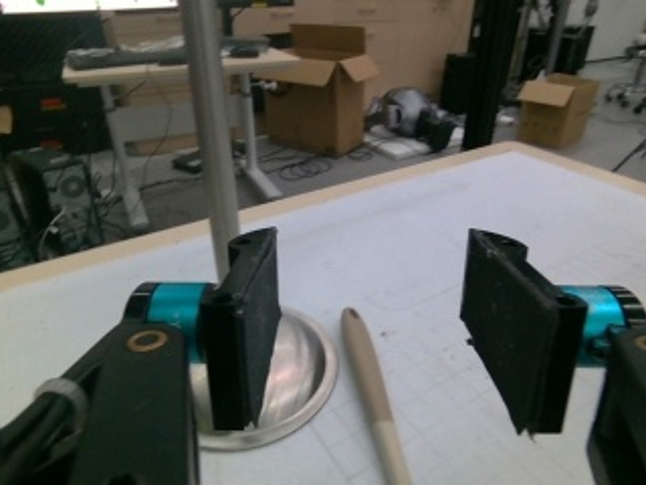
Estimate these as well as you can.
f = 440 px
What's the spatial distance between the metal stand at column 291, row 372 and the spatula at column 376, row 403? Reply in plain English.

Around 7 cm.

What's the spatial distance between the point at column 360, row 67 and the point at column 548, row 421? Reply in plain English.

Around 255 cm.

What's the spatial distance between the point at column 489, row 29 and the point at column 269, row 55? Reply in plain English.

Around 82 cm.

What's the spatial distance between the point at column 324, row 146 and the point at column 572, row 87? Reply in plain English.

Around 155 cm.

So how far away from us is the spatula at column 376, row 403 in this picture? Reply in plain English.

Looks like 30 cm.

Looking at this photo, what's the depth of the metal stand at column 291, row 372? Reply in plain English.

Maybe 33 cm.

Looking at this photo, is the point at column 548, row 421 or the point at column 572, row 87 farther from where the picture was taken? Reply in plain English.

It would be the point at column 572, row 87.

